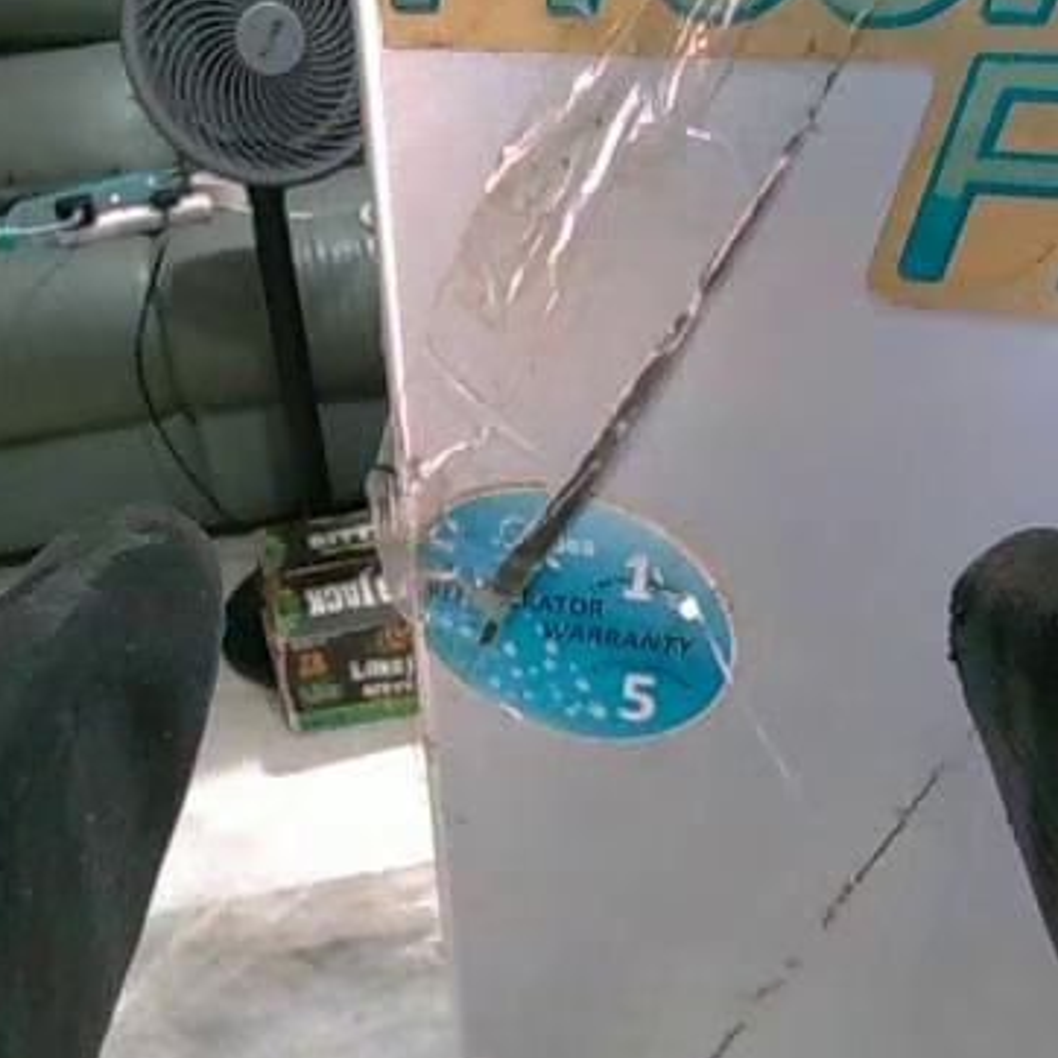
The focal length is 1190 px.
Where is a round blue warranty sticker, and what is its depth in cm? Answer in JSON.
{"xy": [583, 618], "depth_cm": 28.3}
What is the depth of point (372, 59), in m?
0.222
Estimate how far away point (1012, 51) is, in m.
0.199
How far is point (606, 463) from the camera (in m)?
0.259
